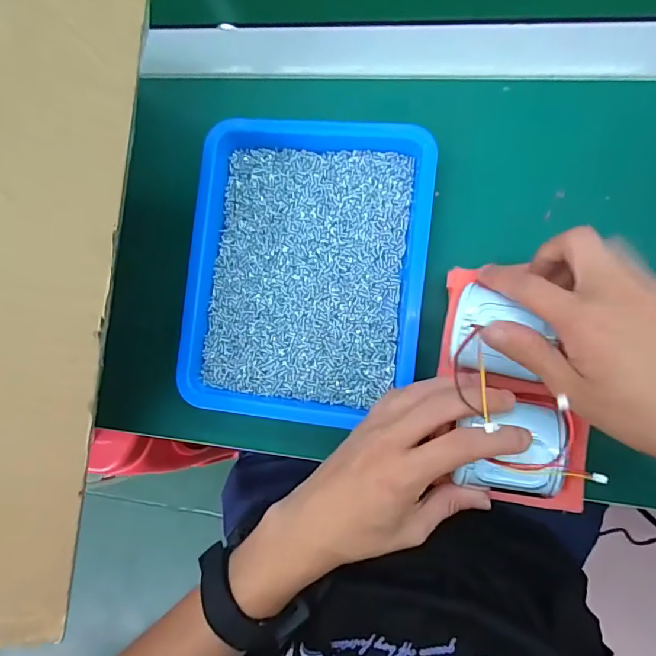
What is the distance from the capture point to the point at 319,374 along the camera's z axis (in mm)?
343

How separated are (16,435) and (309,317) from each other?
0.639 ft

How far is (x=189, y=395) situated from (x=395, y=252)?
189 mm

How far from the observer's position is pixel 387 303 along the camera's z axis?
34.9 cm

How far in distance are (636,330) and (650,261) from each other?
0.433 feet

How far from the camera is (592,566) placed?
0.67 metres

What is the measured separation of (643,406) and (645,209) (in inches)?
6.84

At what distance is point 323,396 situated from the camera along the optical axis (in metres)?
0.34

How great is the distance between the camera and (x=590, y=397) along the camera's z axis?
231 mm

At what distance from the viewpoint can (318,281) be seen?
356 millimetres

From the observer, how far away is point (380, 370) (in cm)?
34.0

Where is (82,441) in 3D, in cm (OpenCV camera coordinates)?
(-13.2, 6.1, 25.2)

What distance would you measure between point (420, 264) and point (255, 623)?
0.821ft

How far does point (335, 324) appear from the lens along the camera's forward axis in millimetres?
350

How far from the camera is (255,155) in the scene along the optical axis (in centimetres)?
36.8

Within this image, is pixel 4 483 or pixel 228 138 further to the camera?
pixel 228 138

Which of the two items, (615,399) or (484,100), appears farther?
(484,100)

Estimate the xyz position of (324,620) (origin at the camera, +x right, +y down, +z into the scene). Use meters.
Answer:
(-0.002, 0.210, 0.338)

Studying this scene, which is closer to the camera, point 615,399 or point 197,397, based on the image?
point 615,399

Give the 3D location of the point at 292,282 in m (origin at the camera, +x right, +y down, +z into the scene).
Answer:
(-0.027, -0.035, 0.358)

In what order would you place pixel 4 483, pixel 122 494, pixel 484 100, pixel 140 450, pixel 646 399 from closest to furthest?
pixel 646 399 → pixel 4 483 → pixel 484 100 → pixel 140 450 → pixel 122 494

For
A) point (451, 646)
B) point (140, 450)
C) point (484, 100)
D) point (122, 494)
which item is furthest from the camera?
point (122, 494)

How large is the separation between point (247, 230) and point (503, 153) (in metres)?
0.20
